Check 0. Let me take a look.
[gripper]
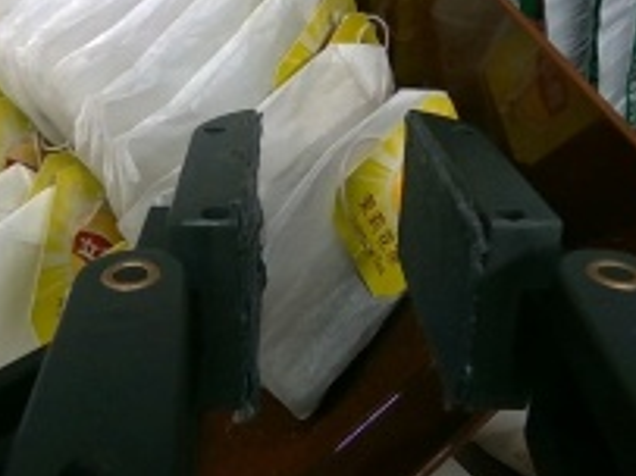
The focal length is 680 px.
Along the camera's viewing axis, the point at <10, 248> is 10.5 centimeters out.
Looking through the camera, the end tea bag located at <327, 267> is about 11.6 centimeters away.
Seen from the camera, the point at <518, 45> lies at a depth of 10.7 centimeters.
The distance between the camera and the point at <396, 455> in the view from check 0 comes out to 10.4 centimeters.
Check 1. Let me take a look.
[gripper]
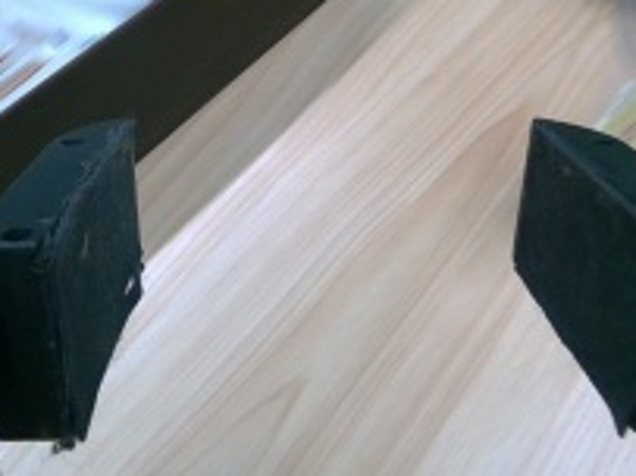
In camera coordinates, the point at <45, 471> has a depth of 19.6 centimeters.
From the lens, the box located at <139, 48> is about 21.5 centimeters away.
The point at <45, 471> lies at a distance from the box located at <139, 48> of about 13.2 centimeters.
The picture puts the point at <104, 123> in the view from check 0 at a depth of 10.4 centimeters.
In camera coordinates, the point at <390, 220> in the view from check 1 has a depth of 24.6 centimeters.
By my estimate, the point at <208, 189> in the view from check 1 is 24.9 centimeters from the camera.
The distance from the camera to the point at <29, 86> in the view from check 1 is 20.2 centimeters.
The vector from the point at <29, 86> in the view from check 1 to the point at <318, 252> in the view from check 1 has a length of 10.8 centimeters.
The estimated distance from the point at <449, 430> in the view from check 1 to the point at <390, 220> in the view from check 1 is 7.5 centimeters.
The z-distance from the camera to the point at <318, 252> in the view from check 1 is 23.8 centimeters.
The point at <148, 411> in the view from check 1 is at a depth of 20.7 centimeters.
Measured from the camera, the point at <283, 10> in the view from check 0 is 11.4 centimeters away.
